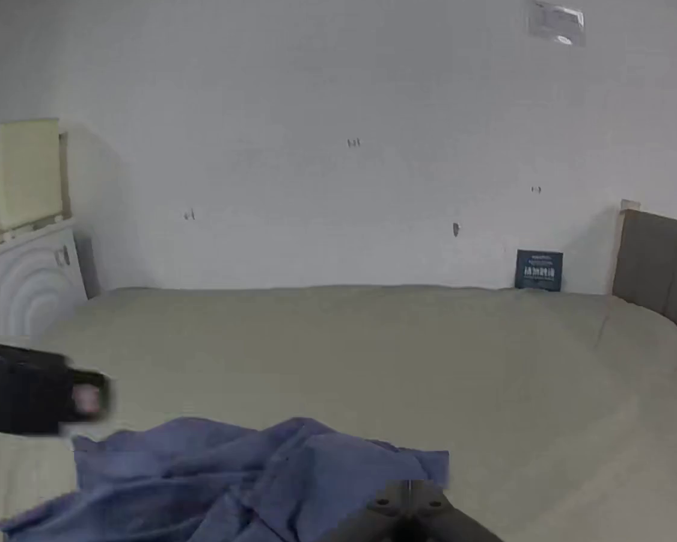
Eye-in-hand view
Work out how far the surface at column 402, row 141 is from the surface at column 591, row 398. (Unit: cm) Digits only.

91.7

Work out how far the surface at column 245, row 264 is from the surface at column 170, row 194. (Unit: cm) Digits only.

43.0

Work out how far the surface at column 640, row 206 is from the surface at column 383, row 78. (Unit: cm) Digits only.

97.0

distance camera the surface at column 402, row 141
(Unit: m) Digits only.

1.055

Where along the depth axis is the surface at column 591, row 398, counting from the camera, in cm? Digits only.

41.3

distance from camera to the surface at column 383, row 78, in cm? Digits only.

101.9

